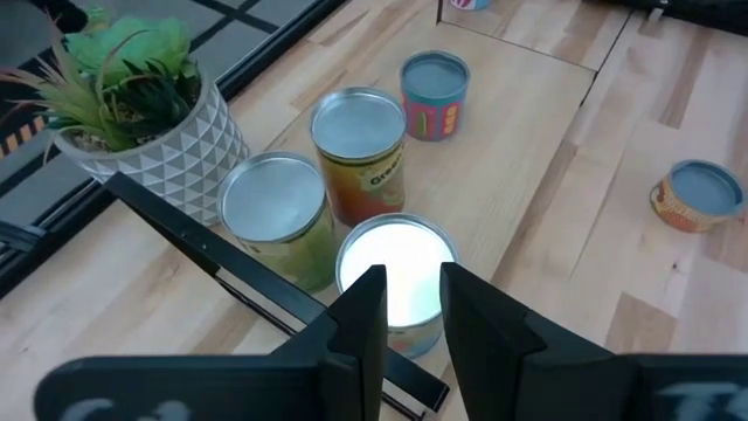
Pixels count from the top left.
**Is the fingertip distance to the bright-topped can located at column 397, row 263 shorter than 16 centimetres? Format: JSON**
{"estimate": true}

